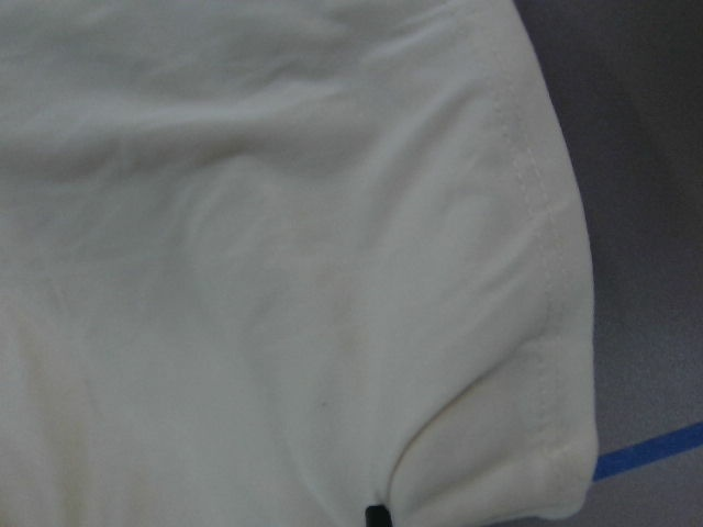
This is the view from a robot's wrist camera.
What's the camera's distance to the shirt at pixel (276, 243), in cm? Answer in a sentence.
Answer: Relative to the camera, the shirt at pixel (276, 243) sits at a depth of 19.8 cm.
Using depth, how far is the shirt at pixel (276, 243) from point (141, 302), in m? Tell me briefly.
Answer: Straight-line distance, the shirt at pixel (276, 243) to point (141, 302): 0.065 m.
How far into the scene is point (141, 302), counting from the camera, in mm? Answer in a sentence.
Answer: Point (141, 302) sits 212 mm from the camera.
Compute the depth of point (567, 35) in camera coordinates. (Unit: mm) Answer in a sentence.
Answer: Point (567, 35) appears at a camera distance of 181 mm.
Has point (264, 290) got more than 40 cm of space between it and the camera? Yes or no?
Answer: no
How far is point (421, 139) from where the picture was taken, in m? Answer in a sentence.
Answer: The distance between the lens and point (421, 139) is 0.187 m.
